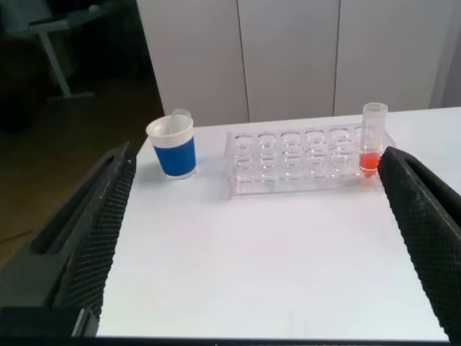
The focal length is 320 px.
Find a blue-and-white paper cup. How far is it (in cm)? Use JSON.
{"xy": [170, 129], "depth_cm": 54.2}
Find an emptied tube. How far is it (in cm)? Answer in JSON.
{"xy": [374, 110], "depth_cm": 42.2}
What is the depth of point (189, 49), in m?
1.266
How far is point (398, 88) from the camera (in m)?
1.212
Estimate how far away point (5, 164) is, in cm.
235.8
